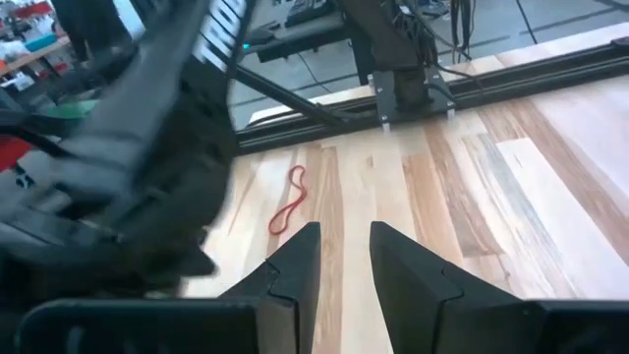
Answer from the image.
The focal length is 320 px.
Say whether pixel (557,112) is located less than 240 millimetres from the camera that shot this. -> No
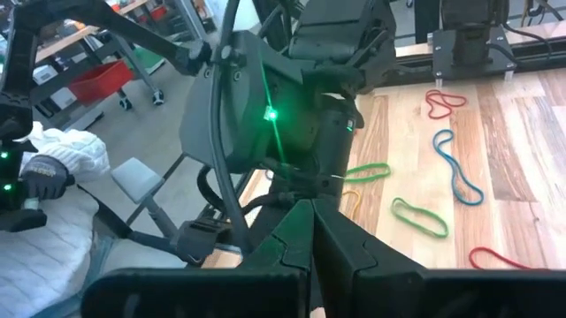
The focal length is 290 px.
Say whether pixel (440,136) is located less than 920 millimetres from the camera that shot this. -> Yes
